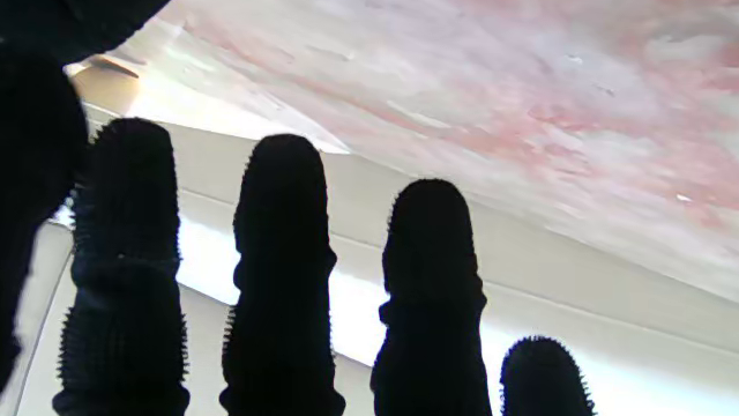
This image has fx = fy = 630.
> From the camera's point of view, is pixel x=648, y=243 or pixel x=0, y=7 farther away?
Pixel x=648, y=243
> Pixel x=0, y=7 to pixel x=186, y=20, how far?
20.6 cm
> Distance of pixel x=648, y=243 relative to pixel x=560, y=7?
21.2 cm
